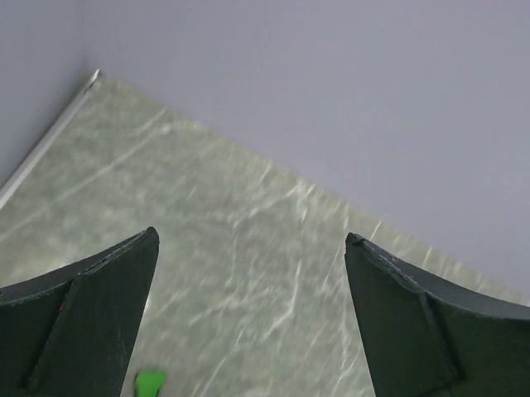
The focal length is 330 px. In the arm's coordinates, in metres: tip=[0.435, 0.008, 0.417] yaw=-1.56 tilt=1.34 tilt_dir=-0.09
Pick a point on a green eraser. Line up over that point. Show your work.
Green eraser: pixel (150, 380)
Where the gripper would land: (148, 313)
Gap right in the picture ≈ 0.013 m
Gap up in the picture ≈ -0.088 m
Picture right, in the arm's axes = (cos(yaw), sin(yaw)) = (cos(-1.56), sin(-1.56)) = (0.011, -1.000)
Picture up, in the arm's axes = (-sin(yaw), cos(yaw)) = (1.000, 0.011)
Move = gap right · picture right + gap up · picture up = 0.013 · (0.011, -1.000) + (-0.088) · (1.000, 0.011) = (-0.088, -0.014) m
New position = tip + move = (0.435, 0.008) + (-0.088, -0.014) = (0.347, -0.006) m
Distance to move = √((-0.088)² + (-0.014)²) = 0.089 m
Lined up before moving (within 0.02 m)? 0.089 ≥ 0.02, so no
